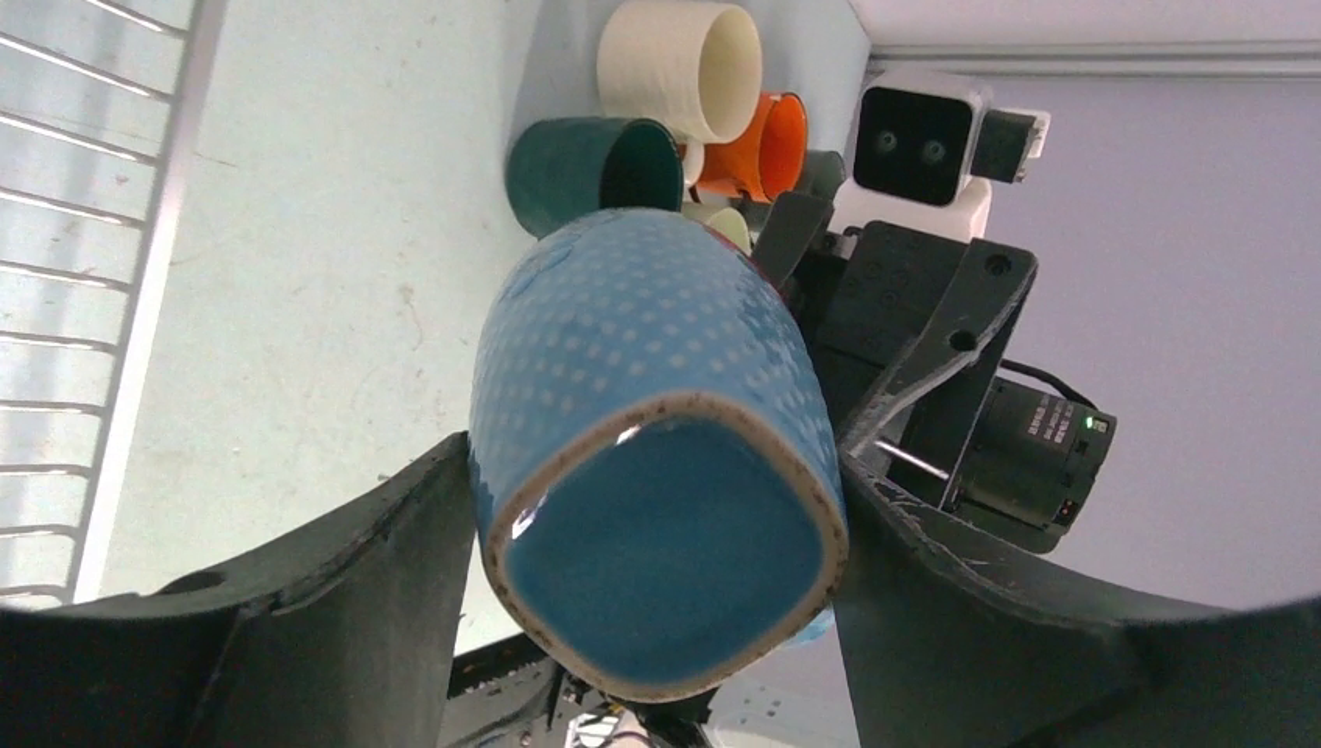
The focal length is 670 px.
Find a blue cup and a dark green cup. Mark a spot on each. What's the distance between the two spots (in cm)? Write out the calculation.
Blue cup: pixel (662, 533), depth ≈ 10.5 cm
Dark green cup: pixel (589, 162), depth ≈ 38.9 cm
Difference across the image ≈ 15.5 cm
Depth difference = 38.9 − 10.5 = 28.4 cm
Total distance = √(difference across the image² + depth difference²) = √(15.5² + 28.4²) = 32.4 cm
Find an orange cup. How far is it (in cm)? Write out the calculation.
Location: (754, 164)
Opposite edges: (746, 192), (768, 93)
Span in the image = √((768 − 746)² + (192 − 93)²) = 101 px
Real span ≈ 7.9 cm
Distance = focal length × real span ÷ span in the image = 670 × 7.9 ÷ 101 = 52.4 cm
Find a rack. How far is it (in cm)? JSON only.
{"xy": [103, 63], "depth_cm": 26.0}
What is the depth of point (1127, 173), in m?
0.74
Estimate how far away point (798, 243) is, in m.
0.23
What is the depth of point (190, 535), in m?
0.33
